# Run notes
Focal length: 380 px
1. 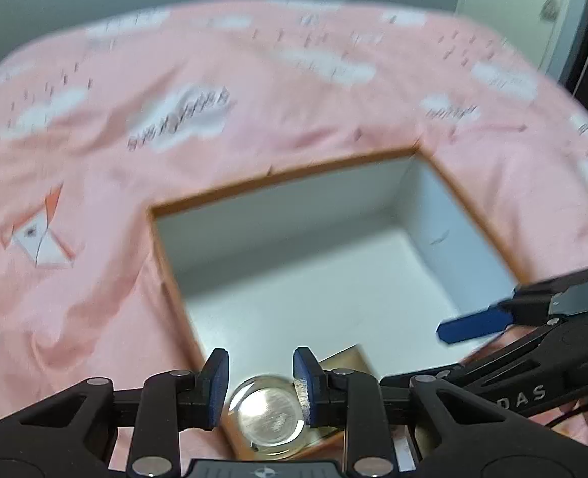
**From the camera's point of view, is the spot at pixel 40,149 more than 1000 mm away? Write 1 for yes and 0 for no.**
0

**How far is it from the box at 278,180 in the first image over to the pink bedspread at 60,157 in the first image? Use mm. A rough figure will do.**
Looks like 376 mm.

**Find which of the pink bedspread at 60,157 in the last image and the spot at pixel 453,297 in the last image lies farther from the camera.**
That's the pink bedspread at 60,157 in the last image.

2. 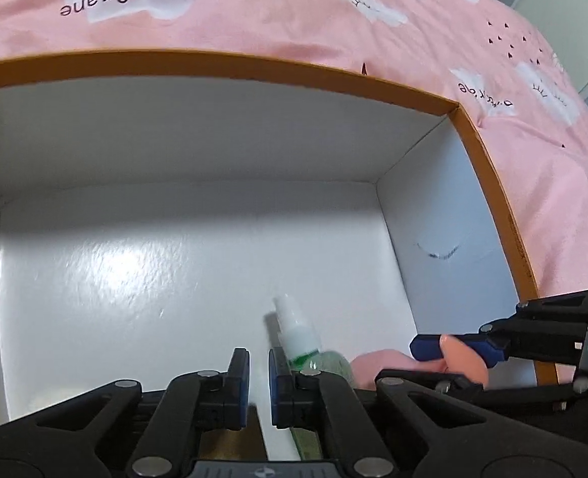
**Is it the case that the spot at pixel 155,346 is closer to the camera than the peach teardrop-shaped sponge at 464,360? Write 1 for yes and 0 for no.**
0

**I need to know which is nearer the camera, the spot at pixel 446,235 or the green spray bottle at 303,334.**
The green spray bottle at 303,334 is closer to the camera.

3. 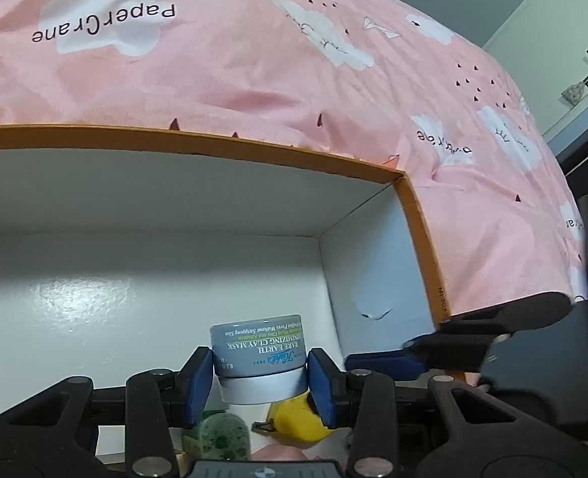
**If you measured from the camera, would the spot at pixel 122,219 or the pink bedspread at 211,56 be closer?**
That's the spot at pixel 122,219.

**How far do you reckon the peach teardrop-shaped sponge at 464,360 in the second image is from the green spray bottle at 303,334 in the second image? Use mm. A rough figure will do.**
Close to 89 mm.

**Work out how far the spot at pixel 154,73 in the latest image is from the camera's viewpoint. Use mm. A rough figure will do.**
Around 352 mm.

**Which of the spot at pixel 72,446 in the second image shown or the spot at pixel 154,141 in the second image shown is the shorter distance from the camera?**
The spot at pixel 72,446 in the second image shown is the nearer one.

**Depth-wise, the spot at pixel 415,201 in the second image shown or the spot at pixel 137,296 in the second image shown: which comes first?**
The spot at pixel 137,296 in the second image shown is closer.

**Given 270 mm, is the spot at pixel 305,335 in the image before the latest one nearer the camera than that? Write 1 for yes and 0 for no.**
1

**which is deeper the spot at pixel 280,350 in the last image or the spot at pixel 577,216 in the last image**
My answer is the spot at pixel 577,216 in the last image.

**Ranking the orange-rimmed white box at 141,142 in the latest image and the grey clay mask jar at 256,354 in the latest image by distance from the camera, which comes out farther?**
The orange-rimmed white box is the farther one.

